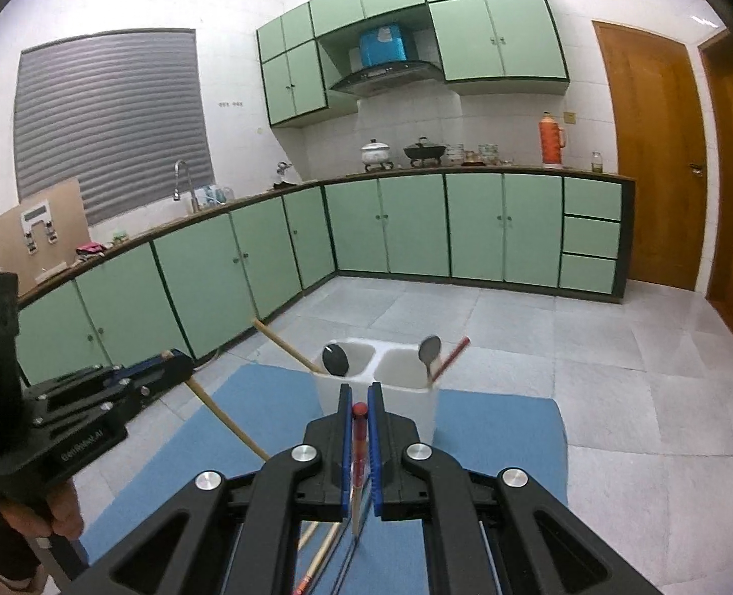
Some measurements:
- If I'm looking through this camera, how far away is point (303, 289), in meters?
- Approximately 2.195 m
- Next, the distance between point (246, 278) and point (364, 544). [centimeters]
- Approximately 167.8 cm
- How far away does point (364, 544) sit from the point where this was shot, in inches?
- Approximately 9.8 in
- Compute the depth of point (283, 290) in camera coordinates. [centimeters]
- Approximately 201.0 cm
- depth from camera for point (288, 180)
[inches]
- Approximately 101.9 in
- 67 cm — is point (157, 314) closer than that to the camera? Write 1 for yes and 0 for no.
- 0
